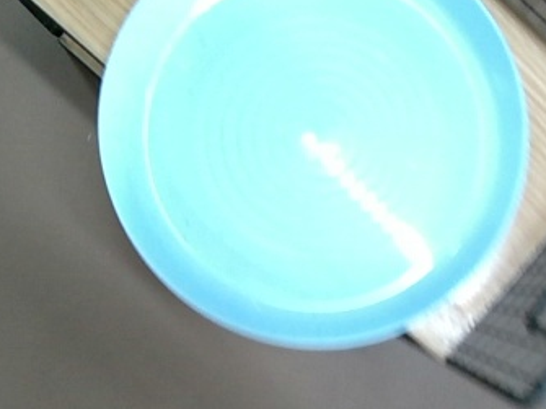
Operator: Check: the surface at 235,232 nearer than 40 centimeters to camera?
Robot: yes
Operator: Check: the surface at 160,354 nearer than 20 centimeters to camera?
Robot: no
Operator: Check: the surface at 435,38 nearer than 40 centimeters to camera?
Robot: yes
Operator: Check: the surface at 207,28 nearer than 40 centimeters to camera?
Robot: yes
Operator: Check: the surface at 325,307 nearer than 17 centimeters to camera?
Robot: no
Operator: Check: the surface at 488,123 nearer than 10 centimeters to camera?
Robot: no
